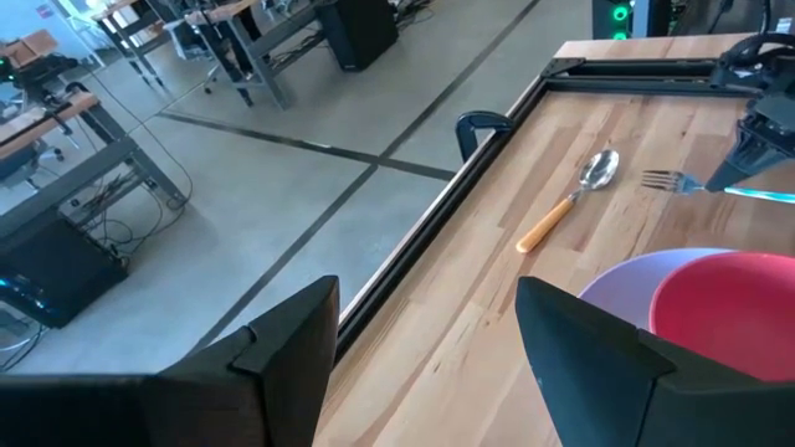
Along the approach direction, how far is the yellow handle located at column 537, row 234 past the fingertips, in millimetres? around 370 mm
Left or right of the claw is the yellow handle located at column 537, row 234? right
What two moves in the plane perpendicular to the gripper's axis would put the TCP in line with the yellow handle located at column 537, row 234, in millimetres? right: 158 mm and down: 123 mm
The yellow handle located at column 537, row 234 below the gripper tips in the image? no
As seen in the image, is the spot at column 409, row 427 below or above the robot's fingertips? below
